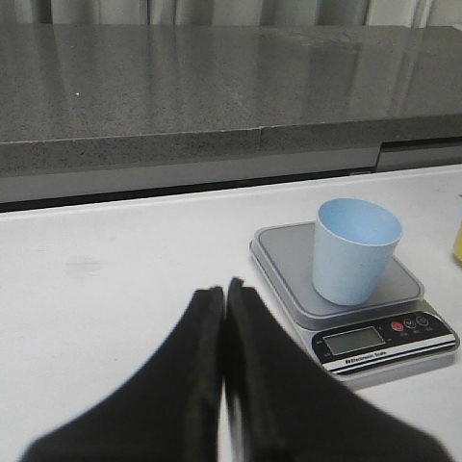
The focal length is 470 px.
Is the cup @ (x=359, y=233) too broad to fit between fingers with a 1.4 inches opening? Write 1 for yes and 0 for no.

1

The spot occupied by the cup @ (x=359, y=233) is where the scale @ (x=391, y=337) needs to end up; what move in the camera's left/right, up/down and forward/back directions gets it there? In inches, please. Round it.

1 inch left, then 4 inches up, then 1 inch forward

